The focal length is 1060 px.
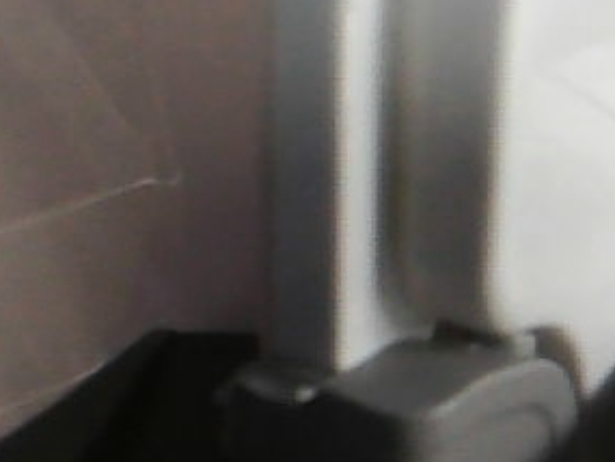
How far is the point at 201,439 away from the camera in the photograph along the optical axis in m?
0.095

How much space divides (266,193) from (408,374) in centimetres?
2.1

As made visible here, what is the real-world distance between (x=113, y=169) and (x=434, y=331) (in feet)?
0.122

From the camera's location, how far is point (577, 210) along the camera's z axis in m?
0.104

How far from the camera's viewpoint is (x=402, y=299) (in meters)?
0.101

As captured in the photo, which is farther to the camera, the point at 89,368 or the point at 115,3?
the point at 89,368

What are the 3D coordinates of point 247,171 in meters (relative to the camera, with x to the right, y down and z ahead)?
(-0.005, -0.005, 0.098)

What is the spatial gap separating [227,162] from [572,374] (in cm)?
4.2

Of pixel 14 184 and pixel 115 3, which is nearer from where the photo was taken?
pixel 115 3

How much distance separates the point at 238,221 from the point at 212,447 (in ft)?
0.067

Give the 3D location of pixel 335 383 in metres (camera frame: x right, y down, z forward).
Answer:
(0.003, 0.013, 0.094)

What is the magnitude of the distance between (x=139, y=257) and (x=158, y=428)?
2.3cm

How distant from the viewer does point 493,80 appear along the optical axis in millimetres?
90

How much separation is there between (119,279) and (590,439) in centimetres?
5.3

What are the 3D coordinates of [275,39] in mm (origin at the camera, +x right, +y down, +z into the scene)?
(-3, -16, 91)

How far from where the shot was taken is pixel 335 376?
0.321 ft

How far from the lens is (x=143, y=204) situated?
4.33 inches

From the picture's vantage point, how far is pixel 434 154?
0.094 metres

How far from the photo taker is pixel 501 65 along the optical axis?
0.090m

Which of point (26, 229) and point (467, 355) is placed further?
point (26, 229)

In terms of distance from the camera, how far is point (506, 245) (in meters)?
0.097
